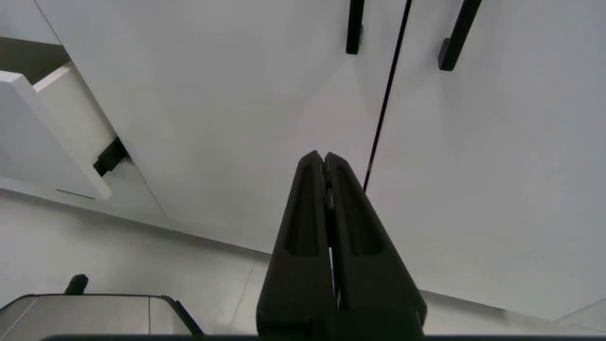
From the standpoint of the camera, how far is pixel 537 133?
306mm

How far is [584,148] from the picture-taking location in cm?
30.6

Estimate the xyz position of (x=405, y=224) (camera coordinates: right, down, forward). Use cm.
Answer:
(16.5, 8.4, 48.2)

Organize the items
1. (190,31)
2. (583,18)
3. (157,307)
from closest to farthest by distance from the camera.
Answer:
(583,18), (190,31), (157,307)

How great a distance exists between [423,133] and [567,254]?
1.022 ft

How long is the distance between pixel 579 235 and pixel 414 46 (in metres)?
0.36

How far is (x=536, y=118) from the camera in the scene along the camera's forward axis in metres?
0.29

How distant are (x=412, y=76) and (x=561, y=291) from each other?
1.624ft

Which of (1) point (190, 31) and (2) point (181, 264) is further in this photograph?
(2) point (181, 264)

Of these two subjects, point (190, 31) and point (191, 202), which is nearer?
point (190, 31)

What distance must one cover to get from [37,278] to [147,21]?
737 millimetres

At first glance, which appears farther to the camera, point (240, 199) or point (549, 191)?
point (240, 199)

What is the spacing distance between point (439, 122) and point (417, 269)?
0.35 metres

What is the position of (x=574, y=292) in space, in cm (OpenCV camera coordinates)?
(45.6, 20.0, 50.3)

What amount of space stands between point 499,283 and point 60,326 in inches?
28.63

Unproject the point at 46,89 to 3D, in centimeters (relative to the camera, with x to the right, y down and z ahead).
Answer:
(-32.8, -10.7, 39.0)

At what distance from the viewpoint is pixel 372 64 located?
294 mm

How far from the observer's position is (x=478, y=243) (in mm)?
471

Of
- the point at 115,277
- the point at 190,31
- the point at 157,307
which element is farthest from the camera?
the point at 115,277

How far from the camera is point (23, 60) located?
0.42 m

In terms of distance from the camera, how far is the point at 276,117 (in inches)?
14.85

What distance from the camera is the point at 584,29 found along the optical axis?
23.1cm

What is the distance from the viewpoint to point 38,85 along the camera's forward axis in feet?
1.28
